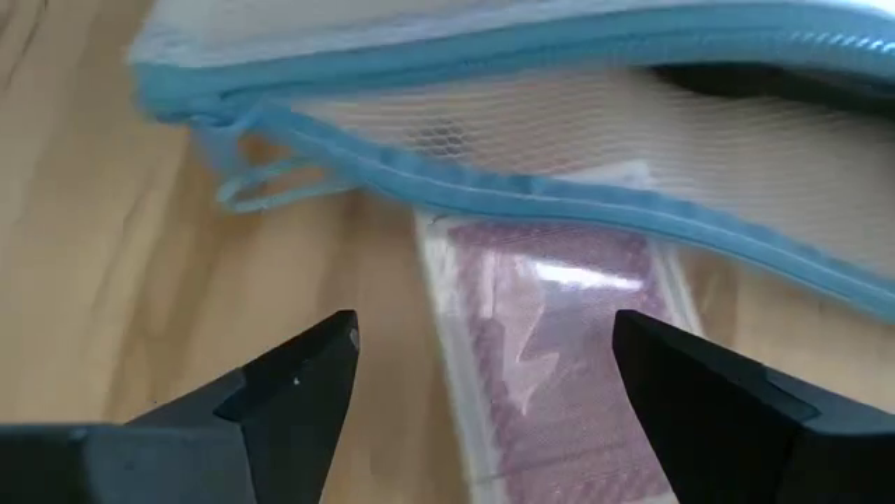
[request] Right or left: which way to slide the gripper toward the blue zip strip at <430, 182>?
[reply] left
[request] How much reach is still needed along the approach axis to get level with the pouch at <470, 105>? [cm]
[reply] 5.1cm.
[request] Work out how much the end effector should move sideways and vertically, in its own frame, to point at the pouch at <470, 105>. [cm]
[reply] Move the gripper 0.3cm left and 4.9cm up.
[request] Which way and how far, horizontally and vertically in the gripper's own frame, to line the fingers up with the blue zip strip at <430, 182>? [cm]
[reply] The gripper should go 1.5cm left and 3.2cm up.
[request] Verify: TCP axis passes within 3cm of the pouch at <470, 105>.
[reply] no
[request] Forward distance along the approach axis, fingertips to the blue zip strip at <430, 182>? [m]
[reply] 0.022m ahead.
